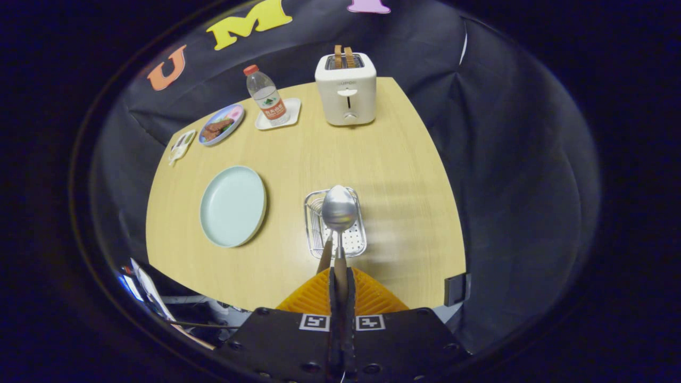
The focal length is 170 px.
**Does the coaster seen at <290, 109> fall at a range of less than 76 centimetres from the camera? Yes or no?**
yes

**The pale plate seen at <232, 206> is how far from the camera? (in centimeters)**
34.1

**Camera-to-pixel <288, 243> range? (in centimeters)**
30.8

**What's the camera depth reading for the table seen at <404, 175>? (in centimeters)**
33.8

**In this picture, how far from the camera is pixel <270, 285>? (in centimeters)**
27.4

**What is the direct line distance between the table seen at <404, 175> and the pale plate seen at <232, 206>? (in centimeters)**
39.6

